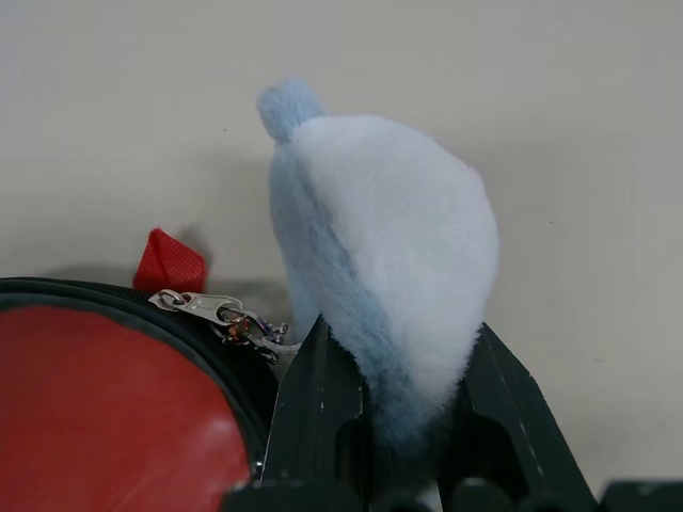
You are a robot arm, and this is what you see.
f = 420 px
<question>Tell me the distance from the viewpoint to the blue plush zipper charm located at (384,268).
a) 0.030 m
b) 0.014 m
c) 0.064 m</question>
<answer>c</answer>
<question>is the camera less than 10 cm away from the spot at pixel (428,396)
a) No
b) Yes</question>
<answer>b</answer>
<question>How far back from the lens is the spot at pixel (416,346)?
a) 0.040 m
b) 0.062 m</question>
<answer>b</answer>
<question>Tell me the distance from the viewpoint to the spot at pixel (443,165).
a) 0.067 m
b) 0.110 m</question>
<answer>a</answer>
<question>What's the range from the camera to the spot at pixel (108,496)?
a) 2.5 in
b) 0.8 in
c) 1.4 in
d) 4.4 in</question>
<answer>d</answer>
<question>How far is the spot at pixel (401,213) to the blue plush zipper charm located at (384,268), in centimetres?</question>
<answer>0.9 cm</answer>
